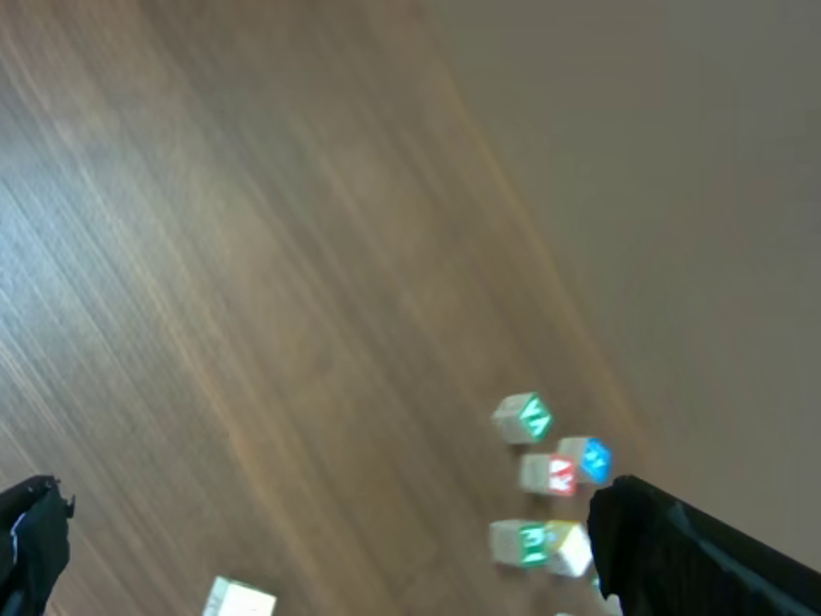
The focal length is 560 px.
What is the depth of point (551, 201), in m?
0.531
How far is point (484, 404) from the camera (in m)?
0.470
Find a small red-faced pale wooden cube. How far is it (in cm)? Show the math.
Position in the image: (549, 471)
Endpoints: (520, 474), (575, 474)
Size in pixels = 575 - 520 = 55 px
True size ~ 4.3 cm
Distance from the camera = focal length * true size / size in pixels = 560 * 4.3 / 55 = 43.8 cm
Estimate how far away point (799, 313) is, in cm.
41.7
